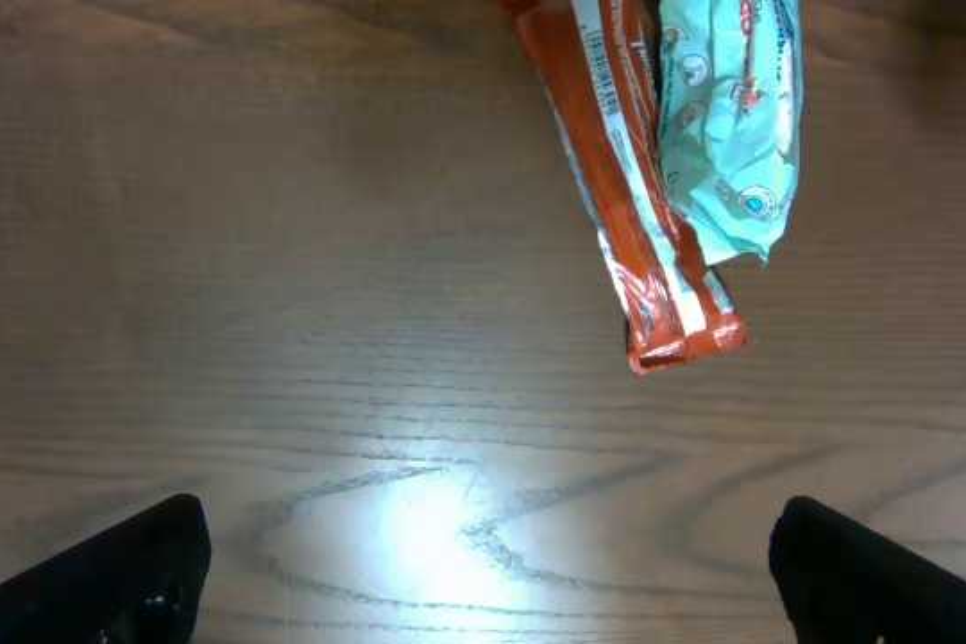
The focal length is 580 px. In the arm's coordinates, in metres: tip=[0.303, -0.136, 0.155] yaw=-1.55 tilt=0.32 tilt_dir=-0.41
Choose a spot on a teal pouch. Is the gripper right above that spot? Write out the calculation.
Teal pouch: at (732, 126)
Going straight down, the gripper lands at: (434, 336)
Offset right in the picture ≈ 0.107 m
Offset up in the picture ≈ 0.086 m
Picture right, in the arm's axes = (cos(yaw), sin(yaw)) = (cos(-1.55), sin(-1.55)) = (0.021, -1.000)
Picture up, in the arm's axes = (-sin(yaw), cos(yaw)) = (1.000, 0.021)
Move = offset right × picture right + offset up × picture up = 0.107 × (0.021, -1.000) + 0.086 × (1.000, 0.021) = (0.088, -0.105) m
Goal = tip + move = (0.303, -0.136) + (0.088, -0.105) = (0.391, -0.241) m
Length of the move = √(0.088² + (-0.105)²) = 0.137 m
Lined up (within 0.02 m)? 0.137 ≥ 0.02, so no
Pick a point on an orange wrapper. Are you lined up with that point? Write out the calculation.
Orange wrapper: at (627, 199)
Going straight down, the gripper lands at: (434, 336)
Offset right in the picture ≈ 0.074 m
Offset up in the picture ≈ 0.059 m
Picture right, in the arm's axes = (cos(yaw), sin(yaw)) = (cos(-1.55), sin(-1.55)) = (0.021, -1.000)
Picture up, in the arm's axes = (-sin(yaw), cos(yaw)) = (1.000, 0.021)
Move = offset right × picture right + offset up × picture up = 0.074 × (0.021, -1.000) + 0.059 × (1.000, 0.021) = (0.061, -0.073) m
Goal = tip + move = (0.303, -0.136) + (0.061, -0.073) = (0.364, -0.209) m
Length of the move = √(0.061² + (-0.073)²) = 0.095 m
Lined up (within 0.02 m)? 0.095 ≥ 0.02, so no
